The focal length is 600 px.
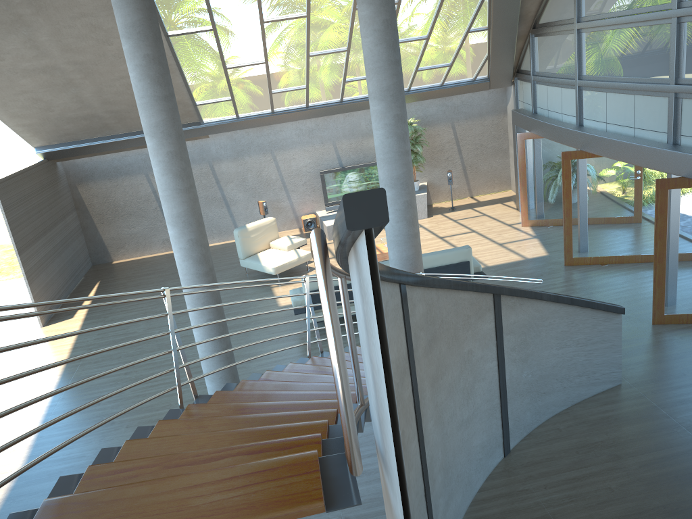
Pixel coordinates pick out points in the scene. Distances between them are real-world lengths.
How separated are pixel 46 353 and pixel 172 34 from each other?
5.61 m

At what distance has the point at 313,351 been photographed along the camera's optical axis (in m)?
8.66

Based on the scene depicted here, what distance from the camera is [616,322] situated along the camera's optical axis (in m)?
6.53

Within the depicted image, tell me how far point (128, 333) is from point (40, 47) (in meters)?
4.76

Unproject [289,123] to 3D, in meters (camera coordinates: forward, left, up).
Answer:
(14.36, 1.35, 3.26)

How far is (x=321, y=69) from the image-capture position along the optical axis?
11.7m

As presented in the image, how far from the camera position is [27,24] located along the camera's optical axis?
867 centimetres

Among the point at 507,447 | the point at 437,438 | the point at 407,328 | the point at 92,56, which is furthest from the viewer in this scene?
the point at 92,56

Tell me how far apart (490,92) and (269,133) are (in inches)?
219

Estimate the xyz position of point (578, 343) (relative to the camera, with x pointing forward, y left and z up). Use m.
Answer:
(6.36, -2.46, -0.89)

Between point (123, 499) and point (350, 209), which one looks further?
point (123, 499)

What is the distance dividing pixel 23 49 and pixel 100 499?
9219 mm

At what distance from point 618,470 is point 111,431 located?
18.8 ft

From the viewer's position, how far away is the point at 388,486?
6.29 feet

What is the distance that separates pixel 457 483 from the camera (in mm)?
5086

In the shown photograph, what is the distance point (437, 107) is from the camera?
14793 mm

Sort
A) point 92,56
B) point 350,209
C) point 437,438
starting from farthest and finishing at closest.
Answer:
point 92,56 → point 437,438 → point 350,209

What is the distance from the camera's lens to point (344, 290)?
113 inches

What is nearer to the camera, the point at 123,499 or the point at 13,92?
the point at 123,499

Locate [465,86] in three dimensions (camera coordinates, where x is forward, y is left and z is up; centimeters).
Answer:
(1353, -269, 391)

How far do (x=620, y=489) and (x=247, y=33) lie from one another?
845 cm

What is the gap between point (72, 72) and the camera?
1011 centimetres
